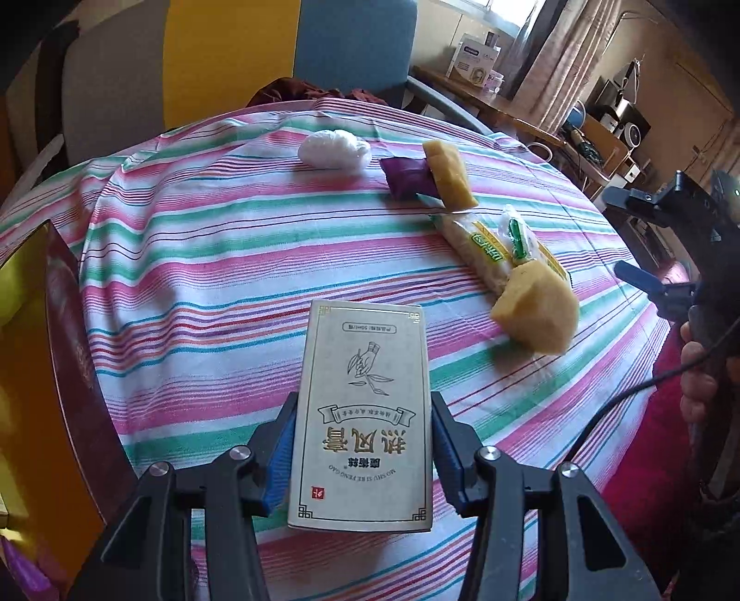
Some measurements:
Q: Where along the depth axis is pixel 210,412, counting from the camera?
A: It's roughly 12.9 cm from the lens.
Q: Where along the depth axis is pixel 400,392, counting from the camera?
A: It's roughly 9.8 cm from the lens.
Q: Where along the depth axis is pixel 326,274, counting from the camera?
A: It's roughly 19.8 cm from the lens.
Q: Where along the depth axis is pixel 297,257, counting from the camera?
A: It's roughly 19.9 cm from the lens.
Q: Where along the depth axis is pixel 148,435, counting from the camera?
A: It's roughly 11.3 cm from the lens.
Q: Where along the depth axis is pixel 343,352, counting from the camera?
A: It's roughly 10.4 cm from the lens.
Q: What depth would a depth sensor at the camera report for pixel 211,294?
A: About 16.6 cm.
